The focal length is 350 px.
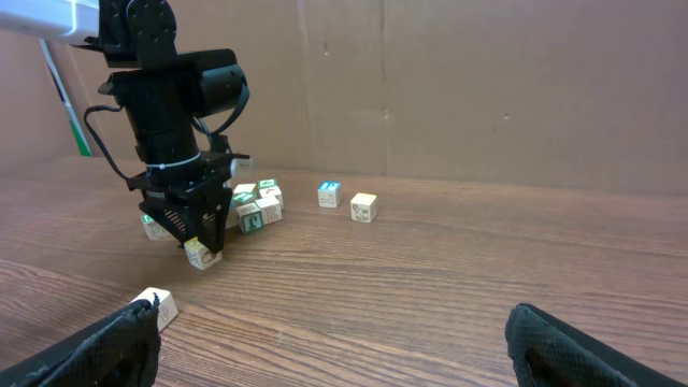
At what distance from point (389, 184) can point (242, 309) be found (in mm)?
343

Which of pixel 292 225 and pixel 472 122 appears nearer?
pixel 292 225

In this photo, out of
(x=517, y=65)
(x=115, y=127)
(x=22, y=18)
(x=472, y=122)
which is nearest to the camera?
(x=22, y=18)

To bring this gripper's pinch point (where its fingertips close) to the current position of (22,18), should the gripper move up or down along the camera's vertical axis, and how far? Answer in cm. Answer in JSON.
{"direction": "up", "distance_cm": 16.1}

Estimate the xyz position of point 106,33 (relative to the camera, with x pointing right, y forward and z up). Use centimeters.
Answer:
(-19.6, 29.0, 13.3)

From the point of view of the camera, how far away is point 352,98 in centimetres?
61.3

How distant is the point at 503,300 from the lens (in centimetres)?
34.5

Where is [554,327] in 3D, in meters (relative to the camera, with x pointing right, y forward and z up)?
(0.047, 0.076, -0.030)

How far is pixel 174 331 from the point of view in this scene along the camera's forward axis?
1.119 ft

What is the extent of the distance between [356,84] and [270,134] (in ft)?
0.699

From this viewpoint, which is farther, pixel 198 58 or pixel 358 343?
pixel 198 58

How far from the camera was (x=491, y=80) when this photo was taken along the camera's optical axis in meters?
0.524

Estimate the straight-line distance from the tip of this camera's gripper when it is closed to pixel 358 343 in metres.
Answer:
0.241

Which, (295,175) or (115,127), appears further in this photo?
(115,127)

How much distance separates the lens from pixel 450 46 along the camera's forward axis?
0.525m

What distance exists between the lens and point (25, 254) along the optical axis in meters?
0.490

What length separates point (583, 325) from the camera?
12.25 inches

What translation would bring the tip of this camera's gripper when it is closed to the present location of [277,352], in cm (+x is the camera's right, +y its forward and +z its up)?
(-5.6, 21.6, -10.8)

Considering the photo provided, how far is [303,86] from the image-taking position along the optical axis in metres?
0.636

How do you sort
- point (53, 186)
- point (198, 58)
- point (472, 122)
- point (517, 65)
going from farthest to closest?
point (53, 186) > point (472, 122) > point (517, 65) > point (198, 58)

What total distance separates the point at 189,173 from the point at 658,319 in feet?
1.545

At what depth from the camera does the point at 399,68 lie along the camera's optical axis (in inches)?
22.21

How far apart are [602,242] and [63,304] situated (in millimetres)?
632

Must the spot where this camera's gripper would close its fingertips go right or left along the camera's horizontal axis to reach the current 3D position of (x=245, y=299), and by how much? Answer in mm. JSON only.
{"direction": "left", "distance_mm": 102}

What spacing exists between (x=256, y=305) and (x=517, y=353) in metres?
0.315

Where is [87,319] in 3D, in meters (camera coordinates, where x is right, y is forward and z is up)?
(-0.267, 0.364, -0.135)

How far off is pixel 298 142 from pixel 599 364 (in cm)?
65.5
